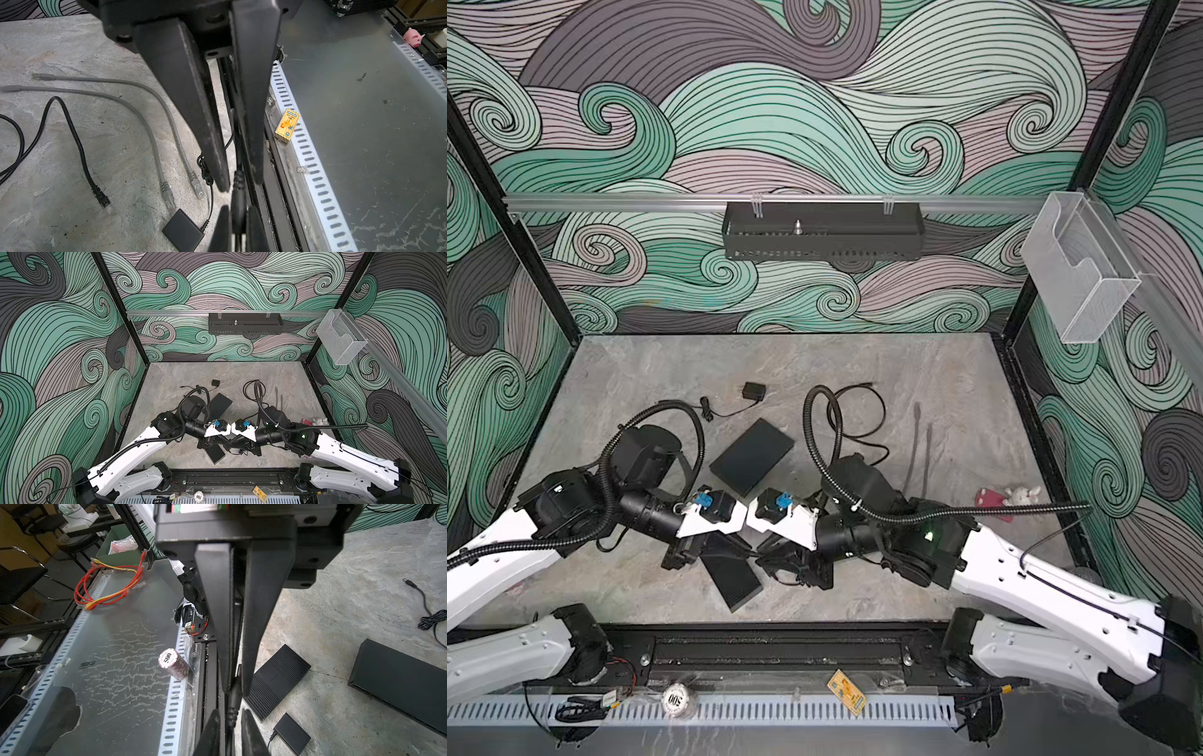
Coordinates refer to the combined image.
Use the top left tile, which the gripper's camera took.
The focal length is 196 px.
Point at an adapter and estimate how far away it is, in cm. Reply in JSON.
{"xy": [184, 232], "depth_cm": 27.8}
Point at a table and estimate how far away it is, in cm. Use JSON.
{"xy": [50, 50], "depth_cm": 48.1}
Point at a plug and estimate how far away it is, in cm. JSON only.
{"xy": [238, 196], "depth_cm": 9.3}
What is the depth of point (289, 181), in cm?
33.3
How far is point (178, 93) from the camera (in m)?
0.09
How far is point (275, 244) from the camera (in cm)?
29.2
